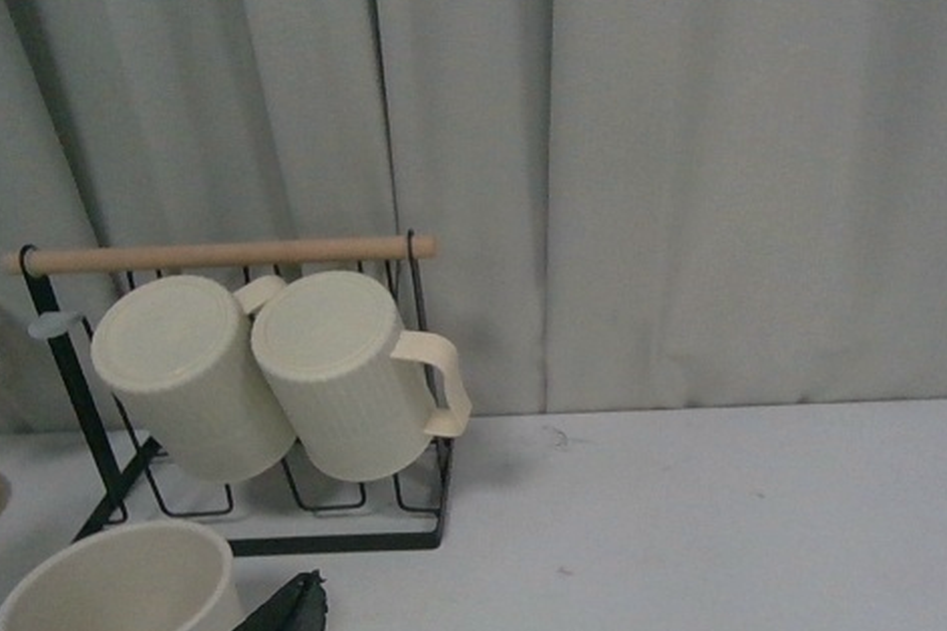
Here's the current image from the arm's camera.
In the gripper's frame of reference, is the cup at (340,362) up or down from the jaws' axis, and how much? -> Down: 11.1 cm
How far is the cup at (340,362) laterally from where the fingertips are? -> Left: 11.3 cm
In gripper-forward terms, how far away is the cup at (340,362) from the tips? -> 27.0 cm
